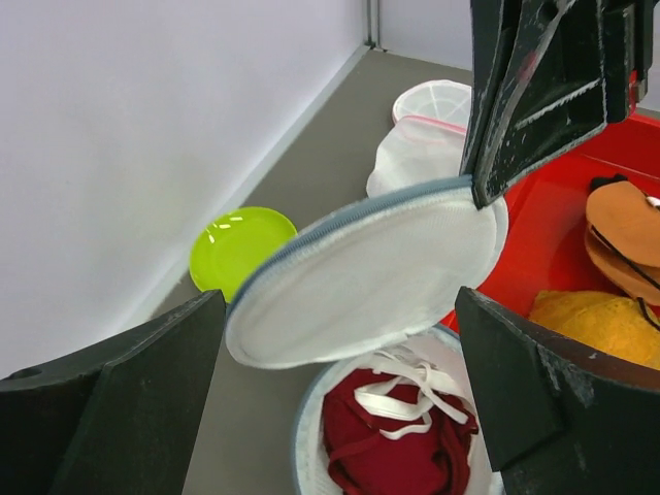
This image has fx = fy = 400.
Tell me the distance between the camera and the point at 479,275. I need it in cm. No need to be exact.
About 24 centimeters.
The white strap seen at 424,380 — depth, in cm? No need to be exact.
About 35 centimeters.
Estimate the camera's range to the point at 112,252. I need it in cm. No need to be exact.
About 48 centimeters.
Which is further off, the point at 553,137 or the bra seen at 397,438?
The bra seen at 397,438.
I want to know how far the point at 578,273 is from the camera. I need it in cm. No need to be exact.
About 49 centimeters.
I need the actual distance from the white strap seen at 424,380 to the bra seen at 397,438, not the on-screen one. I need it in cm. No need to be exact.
About 5 centimeters.
